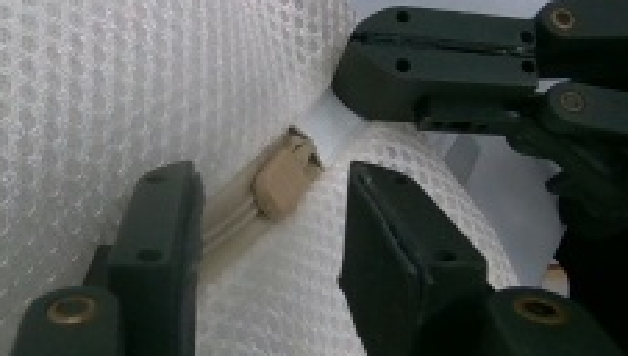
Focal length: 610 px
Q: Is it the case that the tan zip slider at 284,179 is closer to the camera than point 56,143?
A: No
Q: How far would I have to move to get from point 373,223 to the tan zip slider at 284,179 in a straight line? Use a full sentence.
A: A string stretched from point 373,223 to the tan zip slider at 284,179 would measure 2.0in.
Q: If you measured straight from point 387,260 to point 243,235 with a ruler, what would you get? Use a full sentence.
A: Taking depth into account, point 387,260 and point 243,235 are 2.0in apart.
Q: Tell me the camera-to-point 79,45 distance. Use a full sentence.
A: Seen from the camera, point 79,45 lies at a depth of 4.2in.
